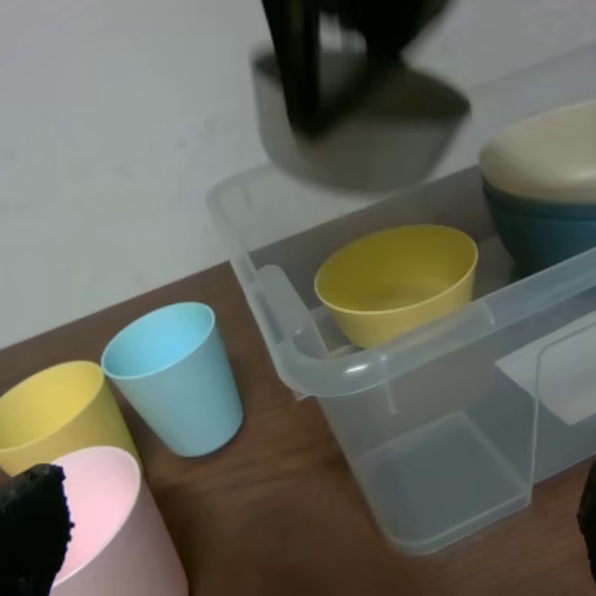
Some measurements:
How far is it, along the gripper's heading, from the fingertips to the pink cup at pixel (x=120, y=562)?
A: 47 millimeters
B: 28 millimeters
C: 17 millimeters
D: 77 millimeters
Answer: D
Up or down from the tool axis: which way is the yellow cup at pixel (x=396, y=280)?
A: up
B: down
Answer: B
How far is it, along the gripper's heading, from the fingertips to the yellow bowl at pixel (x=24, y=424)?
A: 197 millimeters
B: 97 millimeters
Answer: A
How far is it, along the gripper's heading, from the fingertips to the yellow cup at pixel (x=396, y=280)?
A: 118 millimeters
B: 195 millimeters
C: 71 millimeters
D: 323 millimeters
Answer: D
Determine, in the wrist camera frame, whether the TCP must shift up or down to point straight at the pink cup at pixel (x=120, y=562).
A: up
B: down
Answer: B
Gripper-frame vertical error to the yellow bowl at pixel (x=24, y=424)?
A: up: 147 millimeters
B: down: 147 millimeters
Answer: B
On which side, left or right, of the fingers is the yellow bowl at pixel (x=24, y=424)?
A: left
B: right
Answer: A
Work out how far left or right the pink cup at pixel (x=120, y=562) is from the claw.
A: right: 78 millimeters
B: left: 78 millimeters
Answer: B
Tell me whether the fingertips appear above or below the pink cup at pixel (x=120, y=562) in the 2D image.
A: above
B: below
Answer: A
